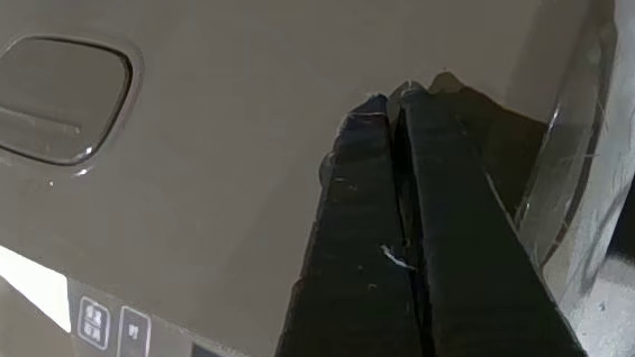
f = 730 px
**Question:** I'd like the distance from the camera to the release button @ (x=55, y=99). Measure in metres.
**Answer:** 0.222

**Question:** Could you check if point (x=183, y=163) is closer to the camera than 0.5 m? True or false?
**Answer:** True.

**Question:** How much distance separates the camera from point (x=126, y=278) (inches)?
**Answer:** 7.3

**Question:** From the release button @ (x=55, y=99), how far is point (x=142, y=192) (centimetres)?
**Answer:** 5.3

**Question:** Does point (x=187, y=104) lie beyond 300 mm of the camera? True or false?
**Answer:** False.

